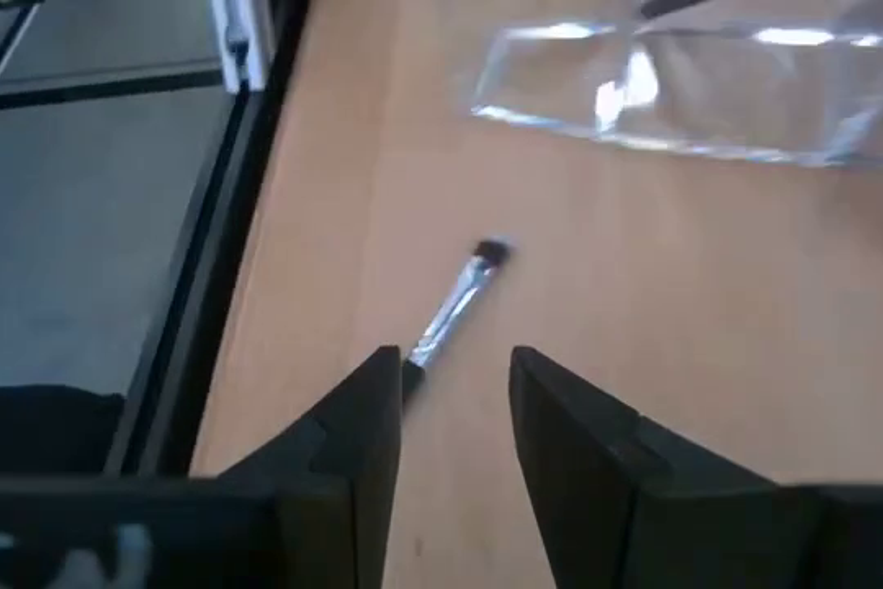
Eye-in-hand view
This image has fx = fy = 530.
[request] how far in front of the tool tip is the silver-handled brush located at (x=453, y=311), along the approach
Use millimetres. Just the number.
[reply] 47
